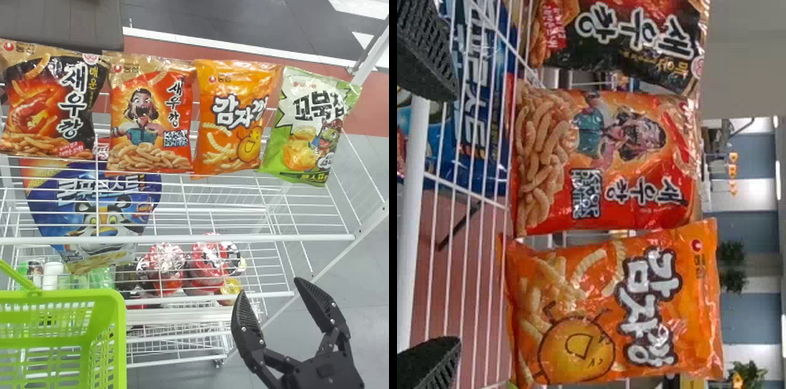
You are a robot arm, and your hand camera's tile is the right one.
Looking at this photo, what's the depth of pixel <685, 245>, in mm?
about 505 millimeters
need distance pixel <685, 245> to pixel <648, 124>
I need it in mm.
about 138 millimeters
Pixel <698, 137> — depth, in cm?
about 57 centimeters
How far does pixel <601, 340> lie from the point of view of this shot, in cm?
about 47 centimeters
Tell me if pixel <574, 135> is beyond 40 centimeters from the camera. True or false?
true
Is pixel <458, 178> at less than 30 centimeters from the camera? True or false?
false
